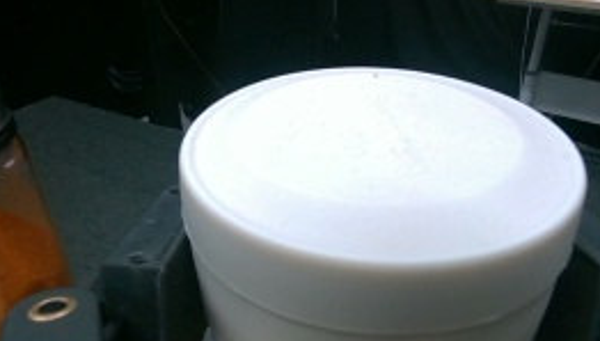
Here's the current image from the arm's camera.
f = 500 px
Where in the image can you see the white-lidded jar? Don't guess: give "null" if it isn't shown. (381, 239)
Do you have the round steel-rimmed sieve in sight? no
